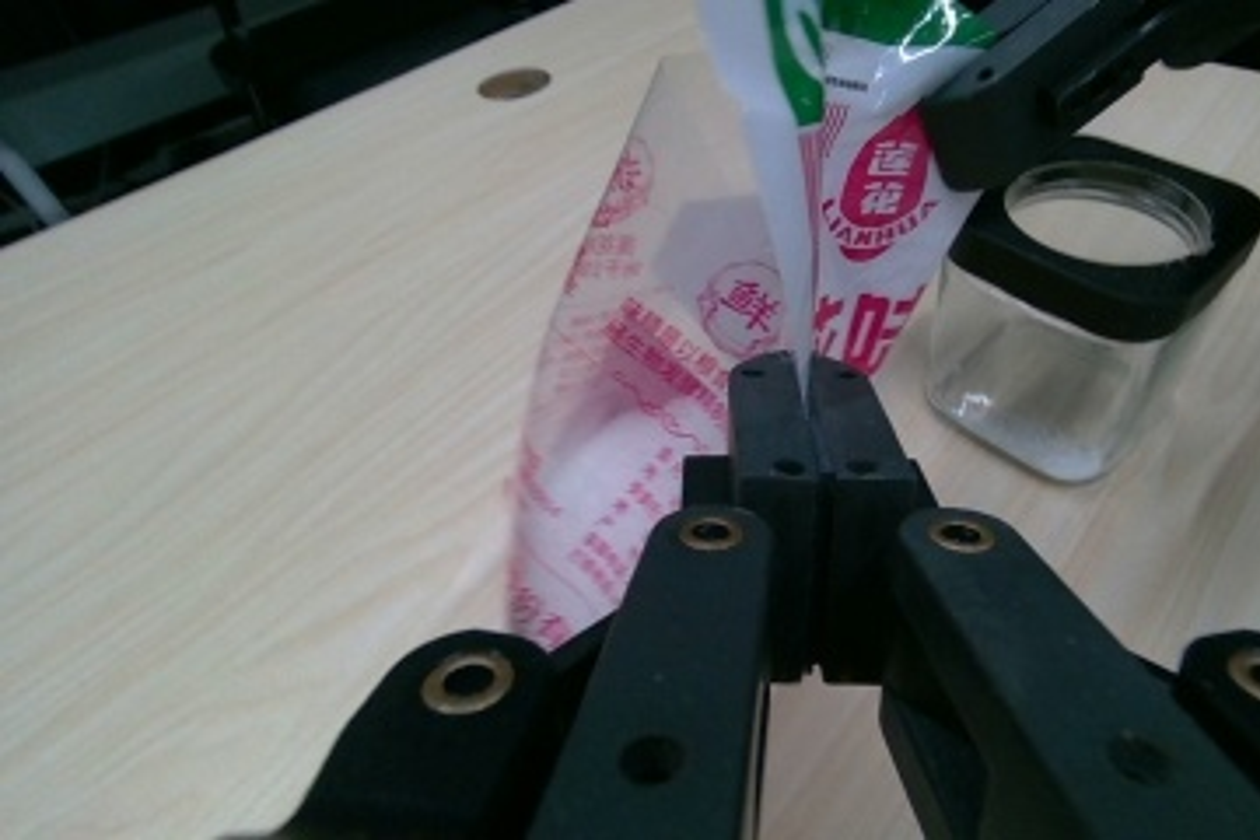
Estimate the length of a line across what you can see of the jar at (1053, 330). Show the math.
Real size ≈ 10.2 cm
Edges: (990, 442), (1152, 159)
Size in the image = √((1152 - 990)² + (442 - 159)²) = 326 px
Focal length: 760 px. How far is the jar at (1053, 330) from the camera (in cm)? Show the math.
Depth = focal length · real size / size in the image = 760 · 10.2 / 326 = 23.8 cm
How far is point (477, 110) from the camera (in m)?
0.485
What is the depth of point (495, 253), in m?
0.371
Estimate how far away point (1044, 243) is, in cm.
21.0
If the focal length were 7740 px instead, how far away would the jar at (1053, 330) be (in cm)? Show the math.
Depth = focal length · real size / size in the image = 7740 · 10.2 / 326 = 242.2 cm
